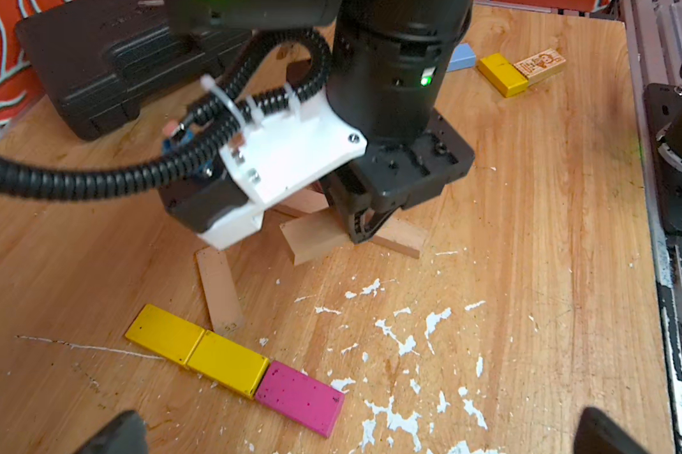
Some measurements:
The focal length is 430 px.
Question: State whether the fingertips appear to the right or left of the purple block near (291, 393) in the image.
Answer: right

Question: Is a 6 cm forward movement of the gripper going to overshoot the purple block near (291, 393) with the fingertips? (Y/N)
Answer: N.

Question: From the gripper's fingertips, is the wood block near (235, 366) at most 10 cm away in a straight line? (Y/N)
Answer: N.

